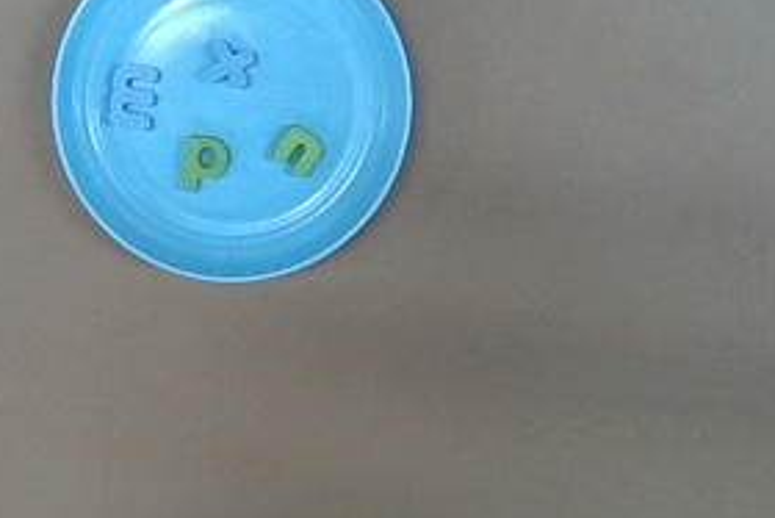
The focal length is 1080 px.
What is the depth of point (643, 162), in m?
0.63
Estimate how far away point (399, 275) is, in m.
0.64
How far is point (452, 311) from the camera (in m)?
0.65
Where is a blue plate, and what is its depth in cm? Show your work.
Pixel: (231, 95)
Edges: (53, 102), (411, 102)
Apparent span = 411 - 53 = 358 px
Actual span ~ 19.9 cm
Distance = focal length * actual span / apparent span = 1080 * 19.9 / 358 = 60.0 cm
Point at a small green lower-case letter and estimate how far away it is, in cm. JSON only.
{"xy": [206, 153], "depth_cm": 61.8}
